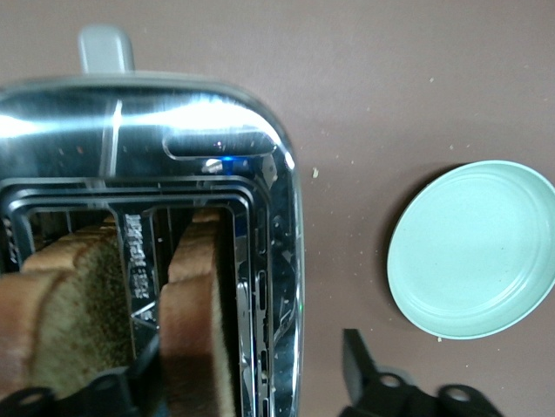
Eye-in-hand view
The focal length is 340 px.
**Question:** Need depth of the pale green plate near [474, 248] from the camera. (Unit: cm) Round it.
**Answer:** About 37 cm.

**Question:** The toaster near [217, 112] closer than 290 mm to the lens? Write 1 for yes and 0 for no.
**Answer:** 1

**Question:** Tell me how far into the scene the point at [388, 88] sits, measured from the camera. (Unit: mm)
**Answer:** About 325 mm from the camera.

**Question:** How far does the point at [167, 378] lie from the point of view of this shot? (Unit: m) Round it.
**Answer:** That's 0.13 m.

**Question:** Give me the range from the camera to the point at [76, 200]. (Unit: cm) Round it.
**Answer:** Looks like 14 cm.

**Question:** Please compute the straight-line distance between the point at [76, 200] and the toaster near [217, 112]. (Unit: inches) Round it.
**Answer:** Approximately 3 in.

